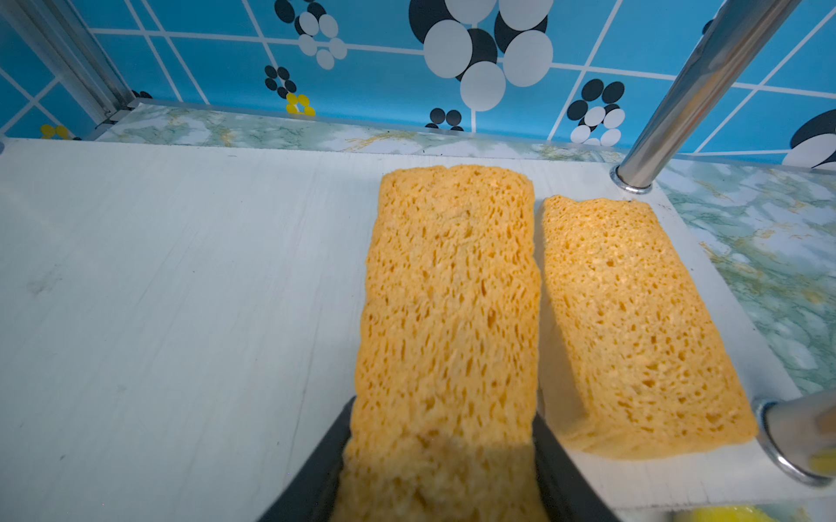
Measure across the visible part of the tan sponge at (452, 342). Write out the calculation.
True size ~ 4.9 cm
Edges: (360, 344), (537, 342)
Apparent size = sqrt((537 - 360)**2 + (344 - 342)**2) = 177 px
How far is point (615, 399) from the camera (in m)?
0.101
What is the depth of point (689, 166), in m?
0.356
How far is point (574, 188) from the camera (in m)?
0.216
